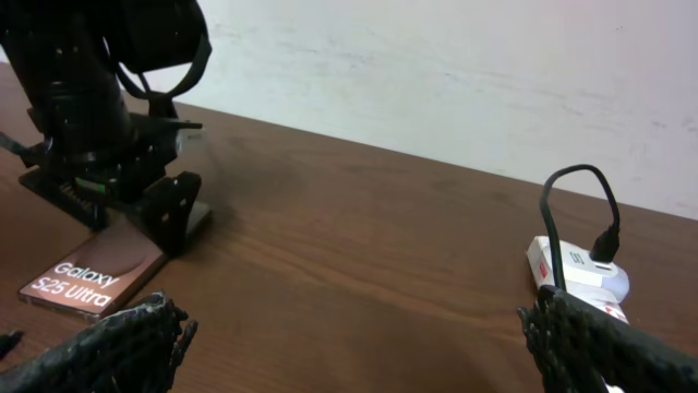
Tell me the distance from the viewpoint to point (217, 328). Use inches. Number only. 10.7
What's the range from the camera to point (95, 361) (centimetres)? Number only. 6.8
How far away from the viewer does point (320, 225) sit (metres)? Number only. 0.396
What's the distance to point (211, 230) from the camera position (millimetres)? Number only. 368
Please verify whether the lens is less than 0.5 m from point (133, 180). Yes
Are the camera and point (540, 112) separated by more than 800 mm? No
